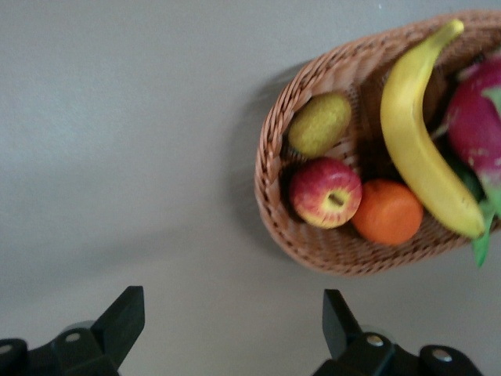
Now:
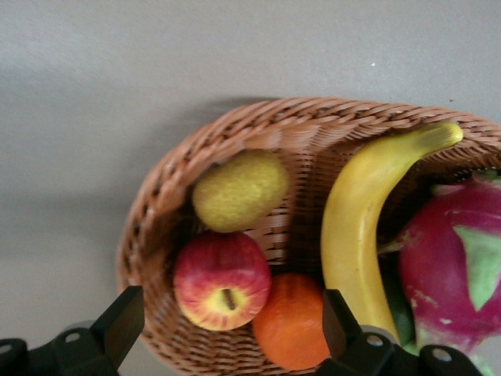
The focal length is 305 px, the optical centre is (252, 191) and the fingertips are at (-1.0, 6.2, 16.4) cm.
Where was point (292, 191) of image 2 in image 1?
[351, 118]
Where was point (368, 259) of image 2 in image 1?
[425, 140]
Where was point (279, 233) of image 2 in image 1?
[351, 155]
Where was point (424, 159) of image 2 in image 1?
[444, 62]
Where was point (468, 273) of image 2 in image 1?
out of view
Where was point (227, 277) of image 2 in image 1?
[332, 181]
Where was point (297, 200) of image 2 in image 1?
[356, 126]
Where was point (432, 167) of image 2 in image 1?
[452, 66]
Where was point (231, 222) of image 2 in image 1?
[322, 143]
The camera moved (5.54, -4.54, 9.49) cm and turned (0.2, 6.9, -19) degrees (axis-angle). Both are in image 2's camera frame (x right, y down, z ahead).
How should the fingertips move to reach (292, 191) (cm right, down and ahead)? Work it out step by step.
In image 1: (351, 118)
Lens distortion: small
Corrected for the turn = (351, 118) rotated by (-0.2, -6.9, 19) degrees = (330, 151)
Parallax in y = 151 - 191 = -40 px
Pixels from centre = 151 - 191 = -40 px
Depth = (focal length * move down - pixels from centre * move ahead) / parallax = (305 * (-4.54) - (-40) * 9.49) / (-40) = (-1384.7 - (-379.6)) / (-40) = -1005.1 / (-40) = 25.1 cm
Right of the camera = (x - centre x) * depth / focal length = (292 - 252) * 25.1 / 305 = 3.3 cm
Down from the camera = (y - centre y) * depth / focal length = (191 - 191) * 25.1 / 305 = 0.0 cm
From the fingertips = (right, down, depth) - fingertips = (3.3, 0.0, 25.1) - (-1.0, 6.2, 16.4) = (4.3, -6.2, 8.7) cm
If I closed now, would that point be between the fingertips? no
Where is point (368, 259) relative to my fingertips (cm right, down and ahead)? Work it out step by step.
In image 1: (425, 140)
Lens distortion: small
Corrected for the turn = (425, 140) rotated by (-0.2, -6.9, 19) degrees = (386, 194)
Parallax in y = 194 - 259 = -65 px
Pixels from centre = 194 - 191 = 3 px
Depth = (focal length * move down - pixels from centre * move ahead) / parallax = (305 * (-4.54) - 3 * 9.49) / (-65) = (-1384.7 - 28.47) / (-65) = -1413.17 / (-65) = 21.7 cm
Right of the camera = (x - centre x) * depth / focal length = (368 - 252) * 21.7 / 305 = 8.3 cm
Down from the camera = (y - centre y) * depth / focal length = (259 - 191) * 21.7 / 305 = 4.8 cm
From the fingertips = (right, down, depth) - fingertips = (8.3, 4.8, 21.7) - (-1.0, 6.2, 16.4) = (9.3, -1.4, 5.3) cm
If I closed now, would that point be between the fingertips? no
